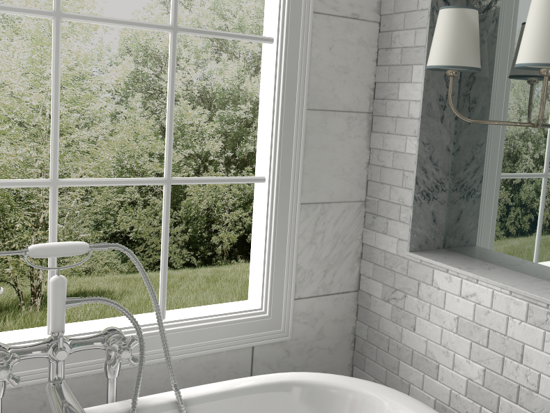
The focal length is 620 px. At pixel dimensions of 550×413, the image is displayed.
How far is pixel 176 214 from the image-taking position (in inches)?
303

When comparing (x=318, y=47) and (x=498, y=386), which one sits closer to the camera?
(x=498, y=386)

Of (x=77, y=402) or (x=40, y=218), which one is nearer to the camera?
(x=77, y=402)

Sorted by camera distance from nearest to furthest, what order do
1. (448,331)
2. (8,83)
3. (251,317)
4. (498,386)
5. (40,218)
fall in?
(498,386) < (448,331) < (251,317) < (8,83) < (40,218)

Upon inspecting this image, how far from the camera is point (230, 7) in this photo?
7.57m

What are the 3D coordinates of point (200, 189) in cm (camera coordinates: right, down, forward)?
(-94, -22, 781)

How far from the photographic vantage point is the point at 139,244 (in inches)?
296

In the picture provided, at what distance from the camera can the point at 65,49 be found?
263 inches

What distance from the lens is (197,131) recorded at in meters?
7.65

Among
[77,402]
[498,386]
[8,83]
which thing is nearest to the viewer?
[77,402]

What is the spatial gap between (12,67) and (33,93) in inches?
13.5

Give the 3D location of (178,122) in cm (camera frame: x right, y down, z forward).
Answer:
(-118, -103, 749)

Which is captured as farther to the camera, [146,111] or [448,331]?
[146,111]

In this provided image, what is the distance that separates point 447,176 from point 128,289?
5.81 m

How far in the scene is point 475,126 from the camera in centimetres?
230

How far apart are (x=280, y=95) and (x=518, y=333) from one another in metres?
1.14

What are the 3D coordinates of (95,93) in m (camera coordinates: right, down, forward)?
(-2.03, -1.28, 6.91)

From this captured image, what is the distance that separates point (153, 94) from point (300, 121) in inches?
207

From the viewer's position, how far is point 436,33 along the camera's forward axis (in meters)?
2.06

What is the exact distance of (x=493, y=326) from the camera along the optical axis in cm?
205

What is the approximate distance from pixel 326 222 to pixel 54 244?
1101 mm

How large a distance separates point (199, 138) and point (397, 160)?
5.50 m

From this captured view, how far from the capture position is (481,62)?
2263 millimetres
